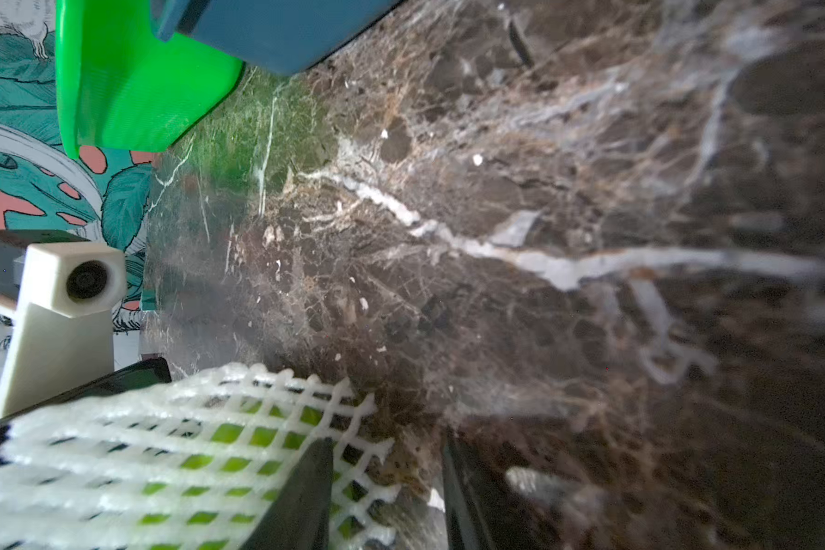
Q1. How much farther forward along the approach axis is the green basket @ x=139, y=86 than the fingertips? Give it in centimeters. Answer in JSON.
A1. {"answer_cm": 19.2}

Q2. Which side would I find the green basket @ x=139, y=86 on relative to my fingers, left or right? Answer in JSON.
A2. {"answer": "left"}

